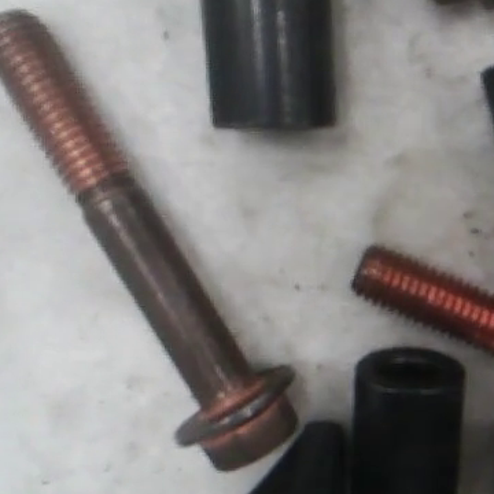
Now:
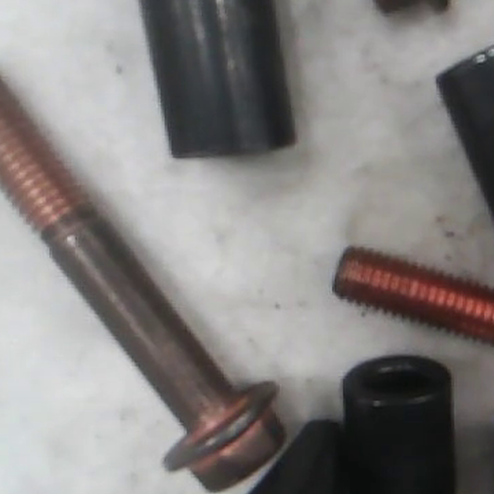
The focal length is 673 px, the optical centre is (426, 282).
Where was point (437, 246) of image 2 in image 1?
[461, 242]
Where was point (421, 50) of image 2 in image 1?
[468, 46]
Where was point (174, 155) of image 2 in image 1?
[215, 125]
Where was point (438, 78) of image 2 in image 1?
[483, 75]
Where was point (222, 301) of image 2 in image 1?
[243, 277]
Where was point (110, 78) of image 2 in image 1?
[155, 44]
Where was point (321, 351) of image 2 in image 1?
[336, 337]
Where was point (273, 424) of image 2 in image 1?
[286, 410]
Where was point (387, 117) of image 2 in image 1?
[427, 109]
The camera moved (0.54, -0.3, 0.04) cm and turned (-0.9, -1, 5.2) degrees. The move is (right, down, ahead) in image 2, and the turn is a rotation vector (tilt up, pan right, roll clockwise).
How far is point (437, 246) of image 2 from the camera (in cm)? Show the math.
Same point in image 1: (461, 242)
Lens distortion: small
With the camera's turn undone = (461, 242) rotated by (0.9, 1, -5.2) degrees = (469, 228)
Disparity in x = 469 − 437 = 32 px
Pixels from centre = 469 − 426 = 43 px
Depth = (focal length × move right − pixels from centre × move ahead) ÷ disparity = (673 × 0.54 − 43 × 0.04) ÷ 32 = (363.42 − 1.72) ÷ 32 = 361.7 ÷ 32 = 11.3 cm
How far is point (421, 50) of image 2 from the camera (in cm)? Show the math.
Same point in image 1: (468, 46)
Lens distortion: small
With the camera's turn undone = (468, 46) rotated by (0.9, 1, -5.2) degrees = (458, 30)
Disparity in x = 458 − 421 = 37 px
Pixels from centre = 458 − 426 = 32 px
Depth = (focal length × move right − pixels from centre × move ahead) ÷ disparity = (673 × 0.54 − 32 × 0.04) ÷ 37 = (363.42 − 1.28) ÷ 37 = 362.14 ÷ 37 = 9.8 cm
